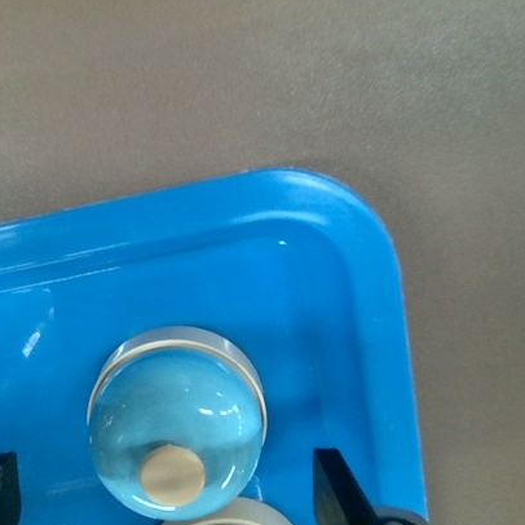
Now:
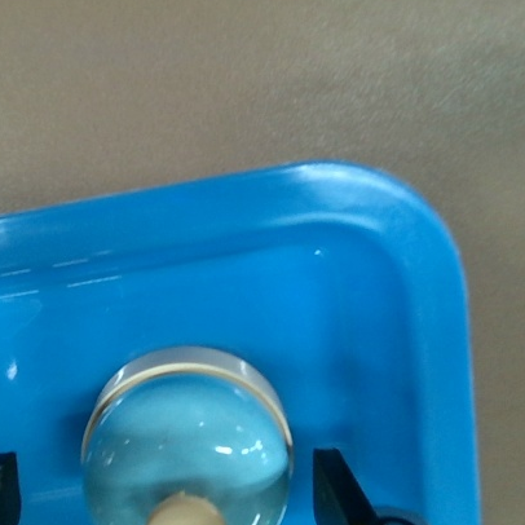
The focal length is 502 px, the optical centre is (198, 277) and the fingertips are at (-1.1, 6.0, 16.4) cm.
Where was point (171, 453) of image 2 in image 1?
[160, 414]
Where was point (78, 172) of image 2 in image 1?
[76, 180]
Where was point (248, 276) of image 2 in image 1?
[226, 264]
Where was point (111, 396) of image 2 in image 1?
[111, 368]
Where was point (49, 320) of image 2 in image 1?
[59, 306]
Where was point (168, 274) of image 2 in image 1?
[158, 264]
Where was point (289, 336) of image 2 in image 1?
[262, 316]
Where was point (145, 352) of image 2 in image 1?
[140, 332]
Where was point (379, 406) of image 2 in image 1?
[338, 375]
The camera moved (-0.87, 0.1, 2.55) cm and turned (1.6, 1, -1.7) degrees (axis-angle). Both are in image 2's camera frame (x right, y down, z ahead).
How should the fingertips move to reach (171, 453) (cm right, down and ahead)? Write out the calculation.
Same point in image 1: (160, 414)
Lens distortion: small
With the camera's turn undone = (160, 414) rotated by (-1.6, -1, 1.7) degrees = (147, 428)
Shift in y = 428 − 453 = -25 px
Pixels from centre = 428 − 277 = 151 px
Depth = (focal length × move down − pixels from centre × move ahead) ÷ shift = (502 × 0.1 − 151 × 2.55) ÷ (-25) = (50.2 − 385.05) ÷ (-25) = -334.85 ÷ (-25) = 13.4 cm
Right of the camera = (x − centre x) × depth ÷ focal length = (171 − 198) × 13.4 ÷ 502 = -0.7 cm
Down from the camera = (y − centre y) × depth ÷ focal length = (453 − 277) × 13.4 ÷ 502 = 4.7 cm
From the fingertips = (right, down, depth) − fingertips = (-0.7, 4.7, 13.4) − (-1.1, 6.0, 16.4) = (0.4, -1.3, -3.0) cm
Between the fingers? maybe
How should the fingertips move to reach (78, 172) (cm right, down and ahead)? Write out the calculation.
Same point in image 1: (76, 180)
Lens distortion: small
With the camera's turn undone = (76, 180) rotated by (-1.6, -1, 1.7) degrees = (70, 190)
Shift in y = 190 − 172 = 18 px
Pixels from centre = 190 − 277 = -87 px
Depth = (focal length × move down − pixels from centre × move ahead) ÷ shift = (502 × 0.1 − (-87) × 2.55) ÷ 18 = (50.2 − (-221.85)) ÷ 18 = 272.05 ÷ 18 = 15.1 cm
Right of the camera = (x − centre x) × depth ÷ focal length = (78 − 198) × 15.1 ÷ 502 = -3.6 cm
Down from the camera = (y − centre y) × depth ÷ focal length = (172 − 277) × 15.1 ÷ 502 = -3.2 cm
From the fingertips = (right, down, depth) − fingertips = (-3.6, -3.2, 15.1) − (-1.1, 6.0, 16.4) = (-2.5, -9.2, -1.3) cm
Between the fingers? no
